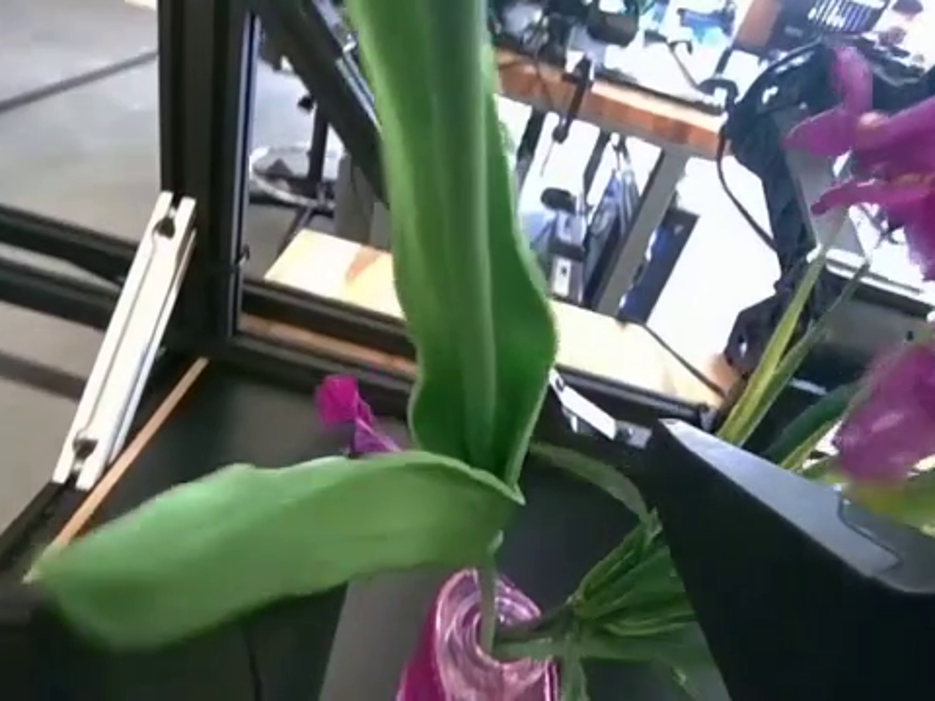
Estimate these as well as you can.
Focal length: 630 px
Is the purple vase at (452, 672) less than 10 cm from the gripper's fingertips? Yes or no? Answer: no
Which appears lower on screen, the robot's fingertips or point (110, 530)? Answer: point (110, 530)
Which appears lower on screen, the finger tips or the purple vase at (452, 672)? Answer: the purple vase at (452, 672)
